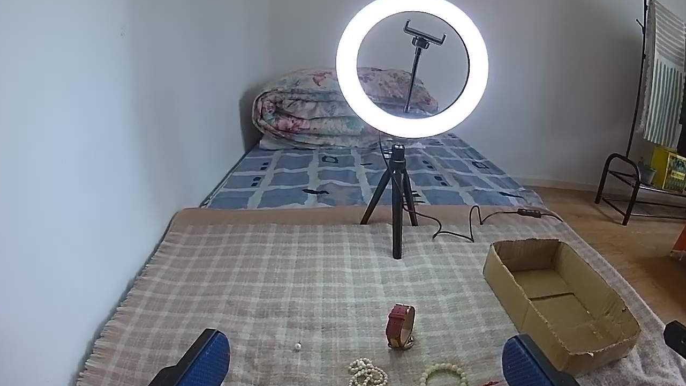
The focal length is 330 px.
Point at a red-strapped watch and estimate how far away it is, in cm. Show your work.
Pixel: (400, 327)
Opposite edges: (397, 350), (402, 304)
Span in the image = sqrt((402 - 397)^2 + (350 - 304)^2) = 46 px
Physical span ≈ 5.9 cm
Depth = focal length * physical span / span in the image = 330 * 5.9 / 46 = 42.3 cm
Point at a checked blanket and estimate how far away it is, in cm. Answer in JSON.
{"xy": [265, 288], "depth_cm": 50.6}
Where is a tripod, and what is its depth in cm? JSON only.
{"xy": [397, 201], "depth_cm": 60.7}
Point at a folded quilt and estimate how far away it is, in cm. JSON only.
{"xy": [308, 111], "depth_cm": 121.8}
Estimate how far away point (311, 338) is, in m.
0.42
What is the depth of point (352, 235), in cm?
66.6
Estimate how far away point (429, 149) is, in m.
1.38
